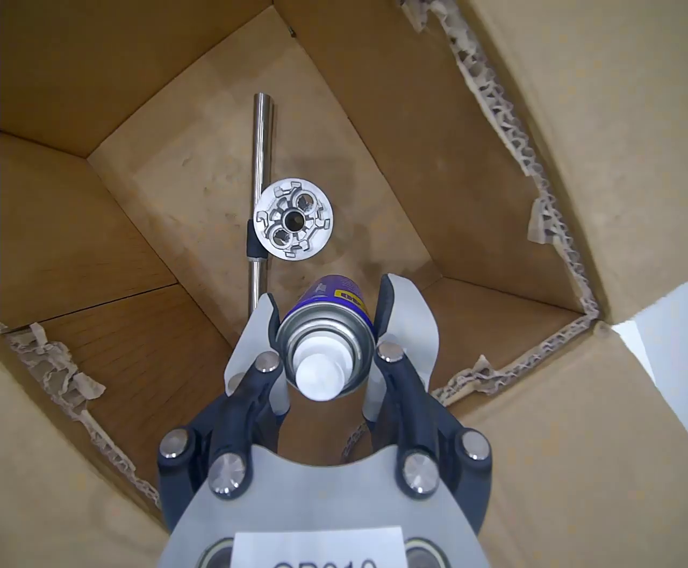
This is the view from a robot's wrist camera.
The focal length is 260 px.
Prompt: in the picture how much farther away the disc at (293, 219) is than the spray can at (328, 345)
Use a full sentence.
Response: Depth-wise, the disc at (293, 219) exceeds the spray can at (328, 345) by 9.8 cm.

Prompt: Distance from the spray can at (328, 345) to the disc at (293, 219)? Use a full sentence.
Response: The Euclidean distance from the disc at (293, 219) to the spray can at (328, 345) measures 12.3 cm.

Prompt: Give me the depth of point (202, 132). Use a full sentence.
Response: The camera's distance to point (202, 132) comes out to 23.3 cm.

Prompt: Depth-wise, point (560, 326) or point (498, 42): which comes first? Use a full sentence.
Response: In the depth comparison of point (560, 326) and point (498, 42), the closer one is point (498, 42).

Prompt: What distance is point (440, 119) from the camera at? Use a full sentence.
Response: The range from the camera to point (440, 119) is 12.3 cm.

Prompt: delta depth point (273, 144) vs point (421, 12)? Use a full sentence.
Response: From the viewpoint, point (273, 144) is farther than point (421, 12) by approximately 14.5 cm.

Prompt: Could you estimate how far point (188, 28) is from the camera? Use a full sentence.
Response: The range from the camera to point (188, 28) is 18.0 cm.

